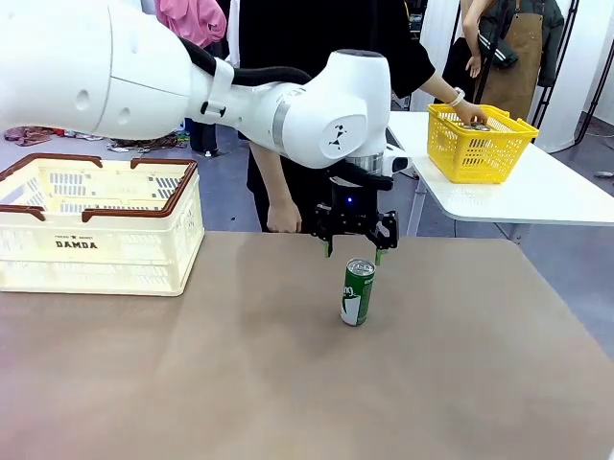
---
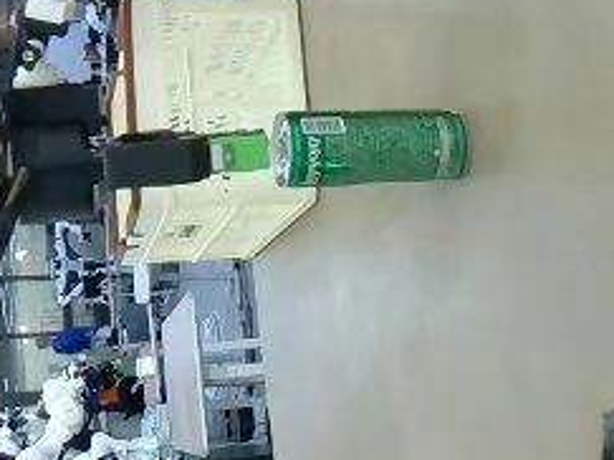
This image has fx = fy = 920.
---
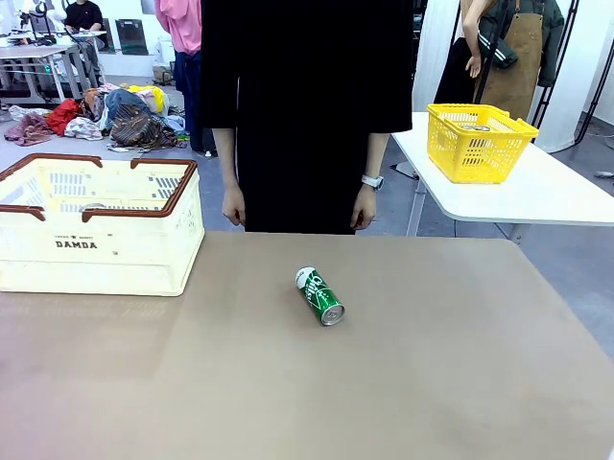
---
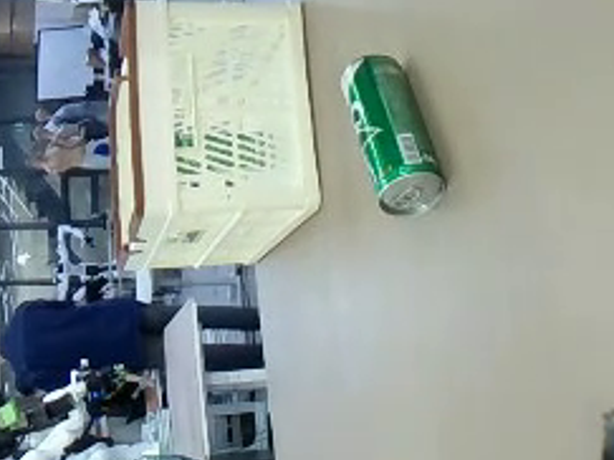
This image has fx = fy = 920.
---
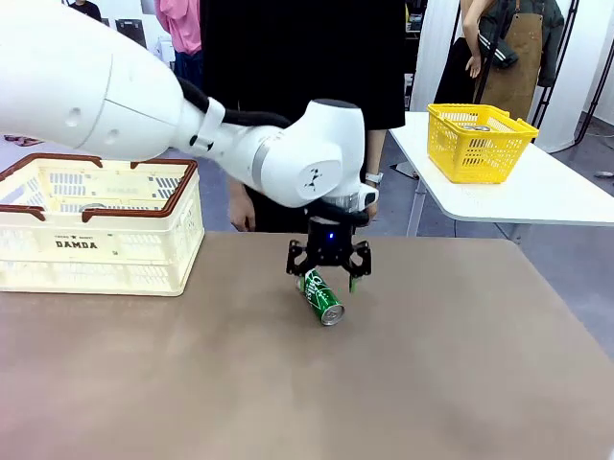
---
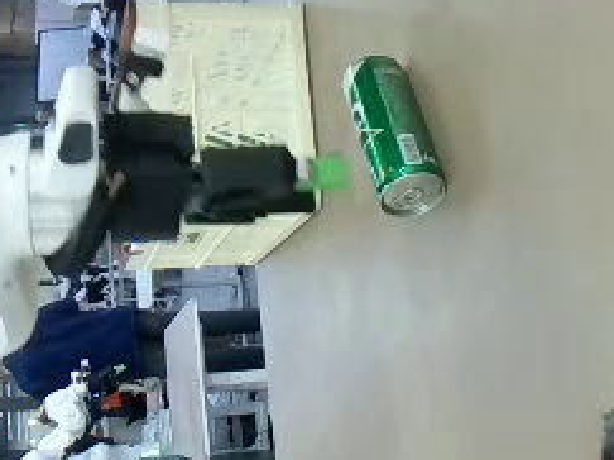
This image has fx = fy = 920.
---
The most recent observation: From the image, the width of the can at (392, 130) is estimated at 5.1cm.
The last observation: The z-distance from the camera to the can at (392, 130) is 67.1cm.
